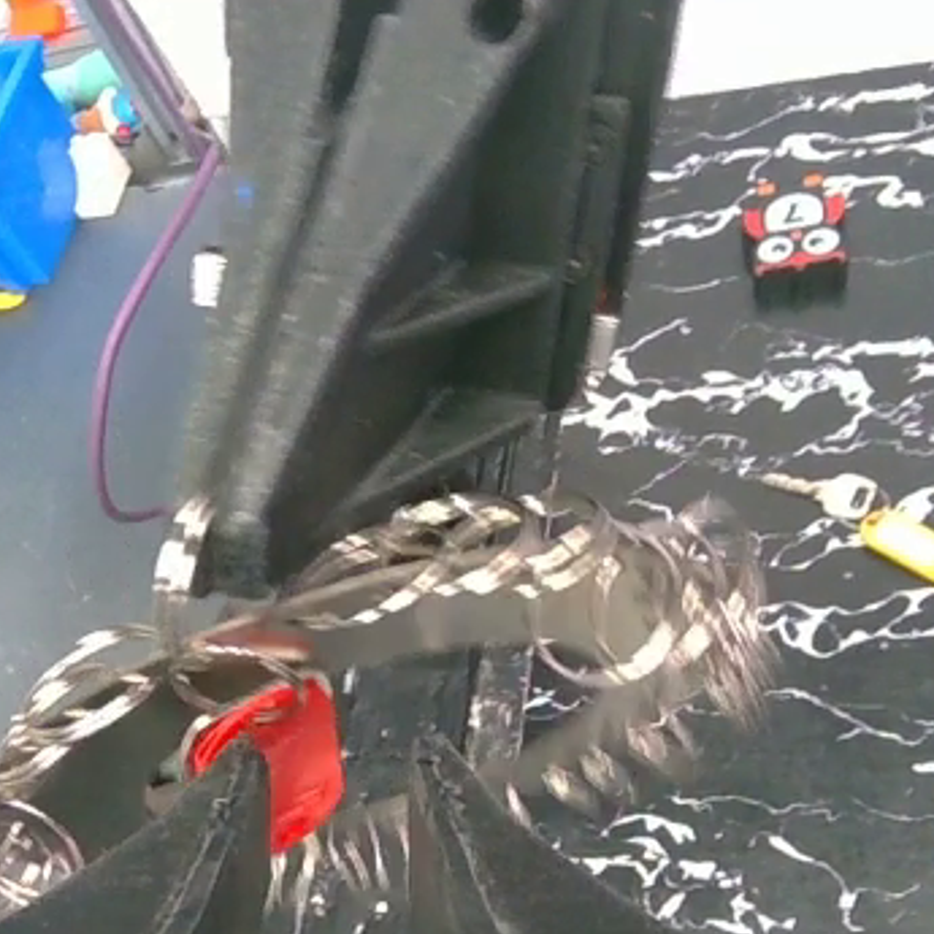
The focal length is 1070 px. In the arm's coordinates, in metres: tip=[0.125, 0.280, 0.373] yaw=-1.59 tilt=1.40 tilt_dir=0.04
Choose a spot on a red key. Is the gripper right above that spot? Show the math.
Red key: pixel (277, 753)
Going straight down, the gripper lands at: (337, 760)
Offset right in the picture ≈ -0.004 m
Offset up in the picture ≈ -0.003 m
Picture right, in the arm's axes = (cos(yaw), sin(yaw)) = (cos(-1.59), sin(-1.59)) = (-0.019, -1.000)
Picture up, in the arm's axes = (-sin(yaw), cos(yaw)) = (1.000, -0.019)
Move = offset right * picture right + offset up * picture up = -0.004 * (-0.019, -1.000) + (-0.003) * (1.000, -0.019) = (-0.003, 0.004) m
Target = tip + move = (0.125, 0.280) + (-0.003, 0.004) = (0.122, 0.284) m
Length of the move = sqrt((-0.003)^2 + 0.004^2) = 0.005 m
Lined up (within 0.02 m)? 0.005 < 0.02, so yes
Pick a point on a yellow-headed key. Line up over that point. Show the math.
Yellow-headed key: pixel (905, 537)
Going straight down, the gripper lands at: (337, 760)
Offset right in the picture ≈ 0.168 m
Offset up in the picture ≈ 0.228 m
Picture right, in the arm's axes = (cos(yaw), sin(yaw)) = (cos(-1.59), sin(-1.59)) = (-0.019, -1.000)
Picture up, in the arm's axes = (-sin(yaw), cos(yaw)) = (1.000, -0.019)
Move = offset right * picture right + offset up * picture up = 0.168 * (-0.019, -1.000) + 0.228 * (1.000, -0.019) = (0.225, -0.172) m
Target = tip + move = (0.125, 0.280) + (0.225, -0.172) = (0.350, 0.108) m
Length of the move = sqrt(0.225^2 + (-0.172)^2) = 0.283 m
Already lined up (within 0.02 m)? 0.283 >= 0.02, so no
